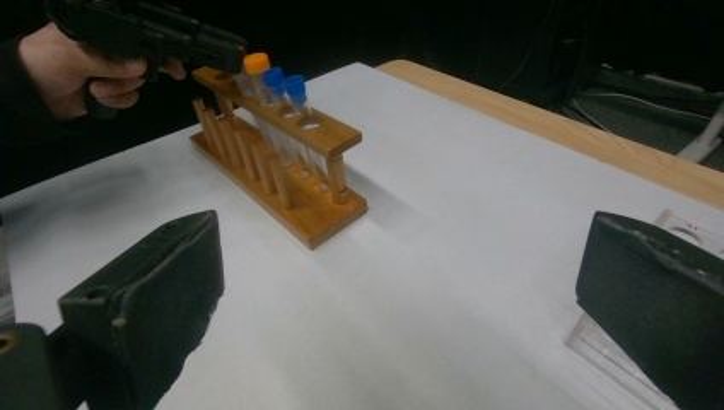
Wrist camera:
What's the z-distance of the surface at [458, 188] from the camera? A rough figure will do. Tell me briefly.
About 365 mm from the camera.
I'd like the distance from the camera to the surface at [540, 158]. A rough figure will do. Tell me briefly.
Approximately 394 mm.
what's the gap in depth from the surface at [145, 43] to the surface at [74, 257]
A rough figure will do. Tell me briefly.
by 50 mm
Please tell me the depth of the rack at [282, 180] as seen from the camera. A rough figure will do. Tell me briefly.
Somewhere near 316 mm.
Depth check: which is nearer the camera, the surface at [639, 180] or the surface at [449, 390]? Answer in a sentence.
The surface at [449, 390] is nearer the lens.
